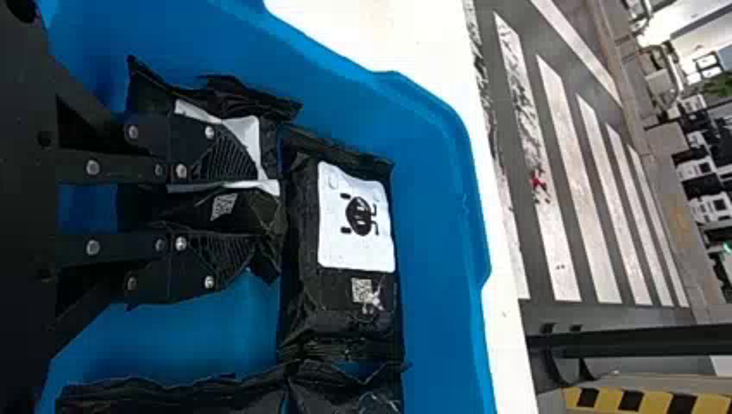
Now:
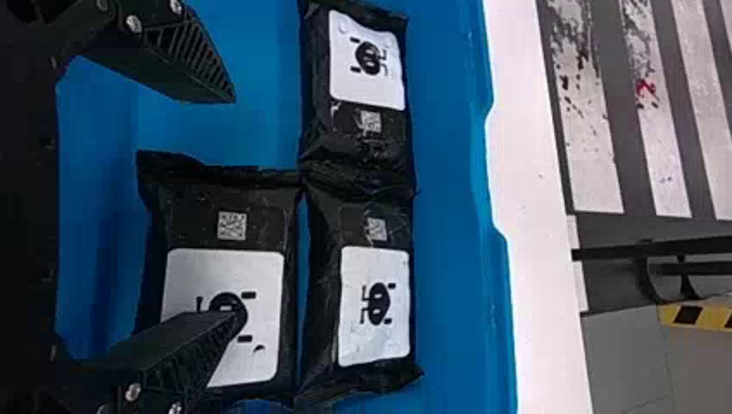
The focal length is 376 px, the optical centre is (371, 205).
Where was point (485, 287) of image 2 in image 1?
out of view
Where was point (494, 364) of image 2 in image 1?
out of view
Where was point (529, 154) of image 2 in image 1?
[492, 292]
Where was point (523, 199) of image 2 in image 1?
[492, 343]
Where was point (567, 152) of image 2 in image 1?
hidden
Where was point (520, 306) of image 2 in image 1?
out of view
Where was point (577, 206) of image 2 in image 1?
hidden
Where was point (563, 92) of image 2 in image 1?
hidden
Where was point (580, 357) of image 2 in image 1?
out of view
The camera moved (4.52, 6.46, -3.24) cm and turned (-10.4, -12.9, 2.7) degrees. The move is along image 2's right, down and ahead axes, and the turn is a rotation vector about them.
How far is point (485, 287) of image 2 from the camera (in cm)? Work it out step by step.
In image 1: out of view, so can't triangulate
Depth ≈ 22.3 cm
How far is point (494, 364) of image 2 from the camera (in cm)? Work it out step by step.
In image 1: out of view, so can't triangulate
Depth ≈ 21.6 cm
